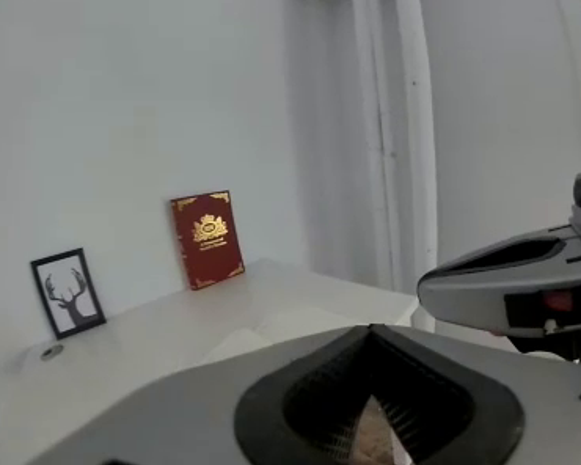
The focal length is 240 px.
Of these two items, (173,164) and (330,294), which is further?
(173,164)

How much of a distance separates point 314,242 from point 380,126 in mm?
559

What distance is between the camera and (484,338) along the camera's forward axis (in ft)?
2.562

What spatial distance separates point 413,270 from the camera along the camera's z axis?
0.816 meters

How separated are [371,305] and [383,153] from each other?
54.7 cm

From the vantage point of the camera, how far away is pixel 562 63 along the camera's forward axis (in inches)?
12.42

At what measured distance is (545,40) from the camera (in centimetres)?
32.7

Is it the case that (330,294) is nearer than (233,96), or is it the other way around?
(330,294)

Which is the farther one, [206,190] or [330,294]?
[206,190]

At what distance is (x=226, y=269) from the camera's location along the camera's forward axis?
77.0cm

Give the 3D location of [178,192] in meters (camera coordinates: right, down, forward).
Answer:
(-0.330, -0.109, 0.692)

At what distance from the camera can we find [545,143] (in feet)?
1.480

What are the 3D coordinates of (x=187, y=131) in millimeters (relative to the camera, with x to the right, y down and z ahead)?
(-317, -289, 676)

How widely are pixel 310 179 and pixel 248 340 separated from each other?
689 mm

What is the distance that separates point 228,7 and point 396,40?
61.2cm

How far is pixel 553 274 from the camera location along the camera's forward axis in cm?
6.3

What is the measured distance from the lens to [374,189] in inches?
32.86

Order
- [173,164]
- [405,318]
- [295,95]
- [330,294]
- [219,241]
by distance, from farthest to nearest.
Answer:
[295,95] → [219,241] → [173,164] → [330,294] → [405,318]

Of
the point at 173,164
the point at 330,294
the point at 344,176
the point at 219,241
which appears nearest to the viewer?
the point at 330,294

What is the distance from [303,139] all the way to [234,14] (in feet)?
1.768

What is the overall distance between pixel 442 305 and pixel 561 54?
1.006 m

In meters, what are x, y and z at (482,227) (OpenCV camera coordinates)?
(0.710, -0.004, 0.696)

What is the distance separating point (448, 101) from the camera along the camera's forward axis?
661 mm
